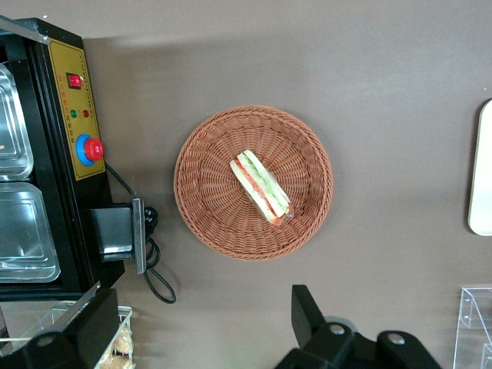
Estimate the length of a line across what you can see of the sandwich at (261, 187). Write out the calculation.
Actual span ≈ 5.3 cm
Endpoints: (250, 196), (275, 178)
Span in pixels = √((275 - 250)² + (196 - 178)²) = 31 px
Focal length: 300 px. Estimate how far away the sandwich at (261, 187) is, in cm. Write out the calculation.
Depth = focal length × actual span / span in pixels = 300 × 5.3 / 31 = 51.3 cm
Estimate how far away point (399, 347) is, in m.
0.097
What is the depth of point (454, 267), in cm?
61.1
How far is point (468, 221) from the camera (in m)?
0.580
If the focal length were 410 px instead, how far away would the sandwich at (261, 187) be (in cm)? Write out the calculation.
Depth = focal length × actual span / span in pixels = 410 × 5.3 / 31 = 70.1 cm
